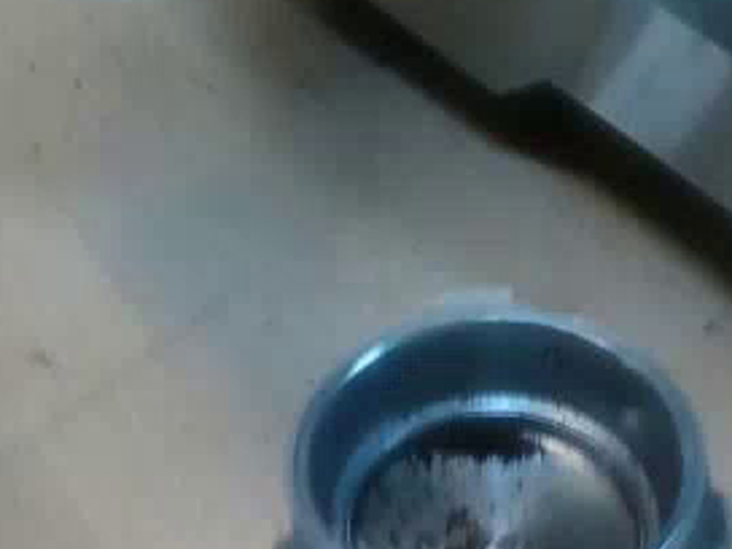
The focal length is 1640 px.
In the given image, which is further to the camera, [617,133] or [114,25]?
[114,25]

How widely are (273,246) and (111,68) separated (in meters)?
0.060

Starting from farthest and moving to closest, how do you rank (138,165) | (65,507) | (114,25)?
(114,25), (138,165), (65,507)

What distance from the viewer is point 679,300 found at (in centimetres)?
29.9

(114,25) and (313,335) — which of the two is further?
(114,25)

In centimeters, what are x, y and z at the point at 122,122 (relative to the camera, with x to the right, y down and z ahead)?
(-4.8, -3.0, 33.2)

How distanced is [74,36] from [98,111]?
23 mm

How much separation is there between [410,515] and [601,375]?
0.036 metres

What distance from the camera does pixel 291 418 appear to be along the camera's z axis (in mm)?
283

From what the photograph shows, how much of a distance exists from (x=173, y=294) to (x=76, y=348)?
2.0 centimetres

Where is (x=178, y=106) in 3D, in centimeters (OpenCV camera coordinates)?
(-3.7, -3.3, 33.5)

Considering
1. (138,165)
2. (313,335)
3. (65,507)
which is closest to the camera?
(65,507)

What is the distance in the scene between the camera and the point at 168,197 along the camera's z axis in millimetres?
318

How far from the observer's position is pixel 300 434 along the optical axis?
9.31 inches

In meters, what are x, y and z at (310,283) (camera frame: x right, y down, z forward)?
(-0.010, 0.002, 0.303)

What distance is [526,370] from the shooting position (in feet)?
0.829

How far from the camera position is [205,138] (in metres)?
0.329

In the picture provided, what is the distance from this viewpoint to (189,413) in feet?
0.933

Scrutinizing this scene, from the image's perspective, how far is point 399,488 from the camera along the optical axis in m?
0.252

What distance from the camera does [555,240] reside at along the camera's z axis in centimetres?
30.9

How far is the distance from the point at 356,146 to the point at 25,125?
0.066 m

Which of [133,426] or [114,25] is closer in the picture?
[133,426]
